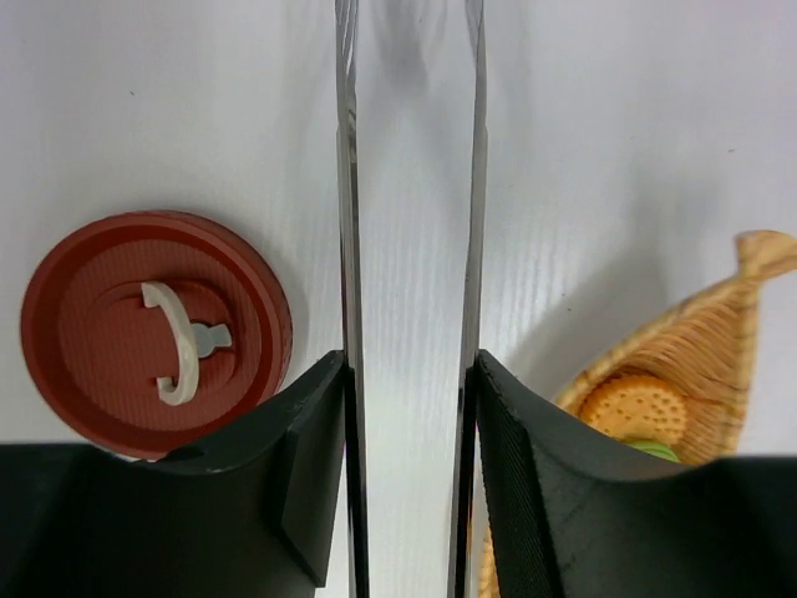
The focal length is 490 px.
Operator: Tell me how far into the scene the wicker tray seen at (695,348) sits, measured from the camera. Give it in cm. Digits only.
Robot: 22.4
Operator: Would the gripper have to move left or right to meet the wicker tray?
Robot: right
